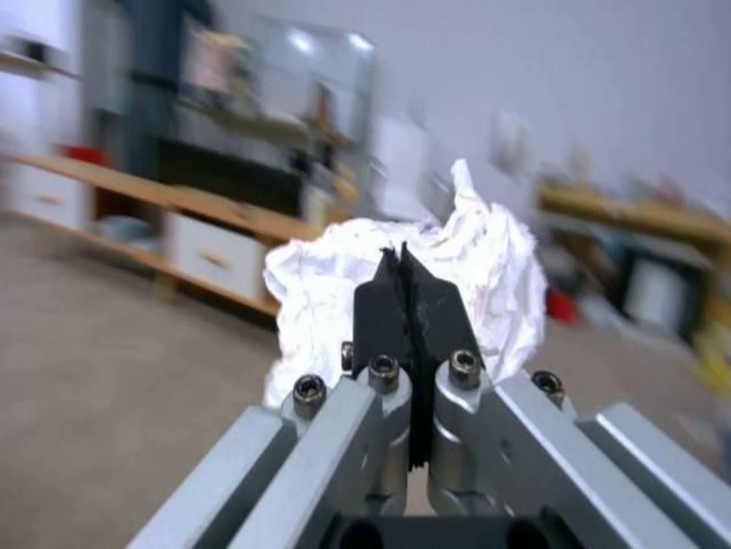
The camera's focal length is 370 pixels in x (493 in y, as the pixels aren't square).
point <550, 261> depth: 3.1 m
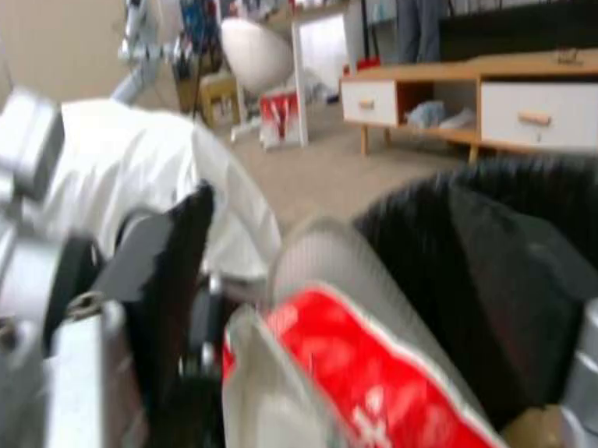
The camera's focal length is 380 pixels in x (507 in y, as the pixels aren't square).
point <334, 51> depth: 3.9 m
